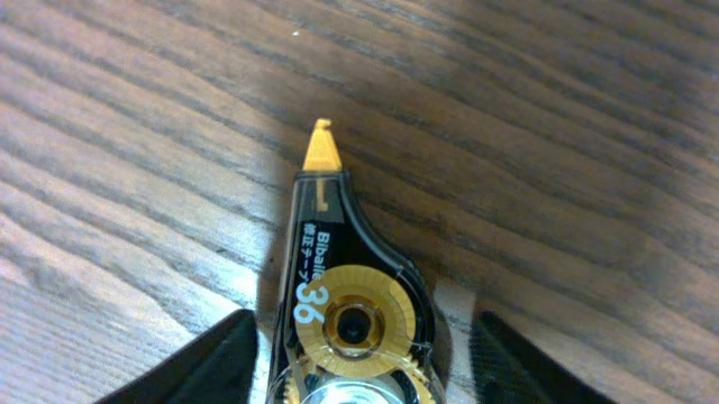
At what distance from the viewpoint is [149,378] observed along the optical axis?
0.060m

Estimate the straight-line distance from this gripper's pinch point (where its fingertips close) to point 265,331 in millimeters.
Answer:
28

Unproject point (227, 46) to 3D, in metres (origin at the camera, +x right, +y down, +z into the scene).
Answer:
(-0.033, -0.038, 0.088)

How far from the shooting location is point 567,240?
0.294 feet

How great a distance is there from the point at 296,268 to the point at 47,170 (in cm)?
7.8

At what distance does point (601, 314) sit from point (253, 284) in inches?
3.62

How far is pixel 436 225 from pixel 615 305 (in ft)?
0.165

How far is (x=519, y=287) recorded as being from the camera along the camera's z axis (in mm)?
93

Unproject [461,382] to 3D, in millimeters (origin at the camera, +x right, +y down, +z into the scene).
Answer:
(27, 49, 100)

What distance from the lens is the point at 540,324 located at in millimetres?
95

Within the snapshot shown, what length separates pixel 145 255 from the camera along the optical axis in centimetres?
10.2

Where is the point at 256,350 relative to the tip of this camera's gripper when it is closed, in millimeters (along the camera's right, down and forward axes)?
(-29, 8, 7)

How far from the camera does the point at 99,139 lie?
9.6 cm

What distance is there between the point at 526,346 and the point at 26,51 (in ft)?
0.459

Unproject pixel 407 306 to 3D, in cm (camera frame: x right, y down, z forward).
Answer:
(1.0, 2.4, 8.4)

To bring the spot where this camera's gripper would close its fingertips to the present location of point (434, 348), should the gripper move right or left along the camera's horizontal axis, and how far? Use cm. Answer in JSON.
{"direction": "right", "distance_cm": 2.1}

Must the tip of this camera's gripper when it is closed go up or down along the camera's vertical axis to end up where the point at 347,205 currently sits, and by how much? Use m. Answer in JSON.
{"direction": "up", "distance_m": 0.033}

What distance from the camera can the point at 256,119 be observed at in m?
0.091

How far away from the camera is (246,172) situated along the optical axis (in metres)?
0.094

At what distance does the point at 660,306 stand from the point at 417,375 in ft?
0.209

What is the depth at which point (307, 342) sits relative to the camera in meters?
0.085

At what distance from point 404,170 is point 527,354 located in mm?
48
